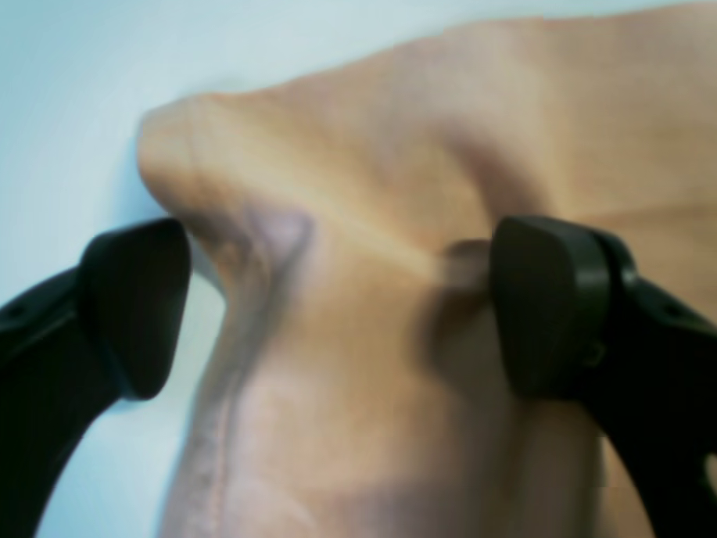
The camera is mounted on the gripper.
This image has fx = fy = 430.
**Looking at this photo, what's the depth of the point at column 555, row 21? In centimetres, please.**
13.7 cm

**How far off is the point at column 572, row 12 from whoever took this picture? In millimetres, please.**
140 mm

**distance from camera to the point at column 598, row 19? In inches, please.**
5.5 in

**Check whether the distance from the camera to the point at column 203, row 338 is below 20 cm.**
yes

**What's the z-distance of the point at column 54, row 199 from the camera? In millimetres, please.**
139 mm

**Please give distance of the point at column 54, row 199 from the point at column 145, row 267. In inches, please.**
3.2 in

